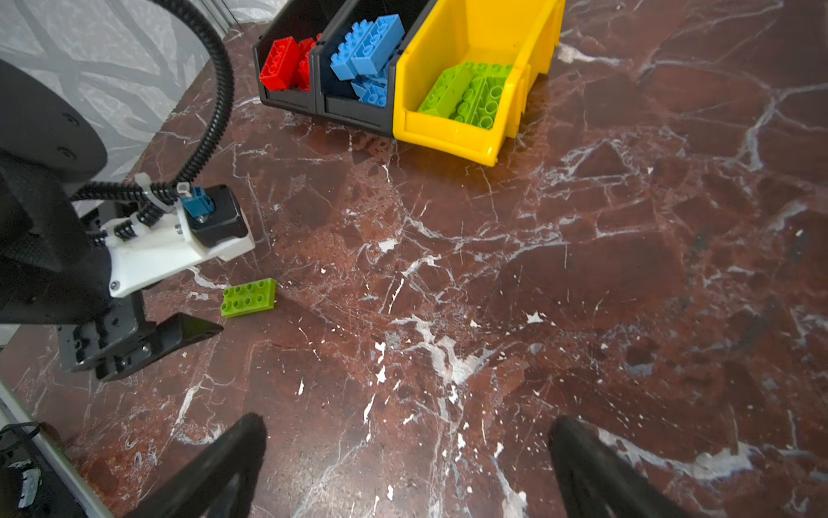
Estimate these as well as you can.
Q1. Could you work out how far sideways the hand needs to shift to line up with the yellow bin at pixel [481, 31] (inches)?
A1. right 3.4 in

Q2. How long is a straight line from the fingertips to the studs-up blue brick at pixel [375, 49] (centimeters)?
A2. 35.2 cm

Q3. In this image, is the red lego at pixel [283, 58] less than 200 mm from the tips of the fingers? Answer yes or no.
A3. no

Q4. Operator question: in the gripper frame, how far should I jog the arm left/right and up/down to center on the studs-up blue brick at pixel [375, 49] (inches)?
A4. left 1.4 in; up 5.4 in

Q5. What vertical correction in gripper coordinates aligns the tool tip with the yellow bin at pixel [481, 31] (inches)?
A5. up 6.2 in

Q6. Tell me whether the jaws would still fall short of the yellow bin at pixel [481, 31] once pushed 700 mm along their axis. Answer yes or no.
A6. no

